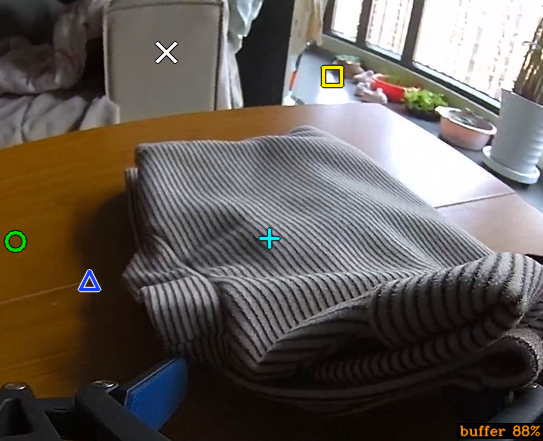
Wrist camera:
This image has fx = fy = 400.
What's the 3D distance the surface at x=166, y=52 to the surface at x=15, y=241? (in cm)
59.1
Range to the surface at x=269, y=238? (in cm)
18.9
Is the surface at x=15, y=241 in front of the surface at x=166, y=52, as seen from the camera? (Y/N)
Y.
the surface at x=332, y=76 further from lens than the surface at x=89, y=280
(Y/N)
Y.
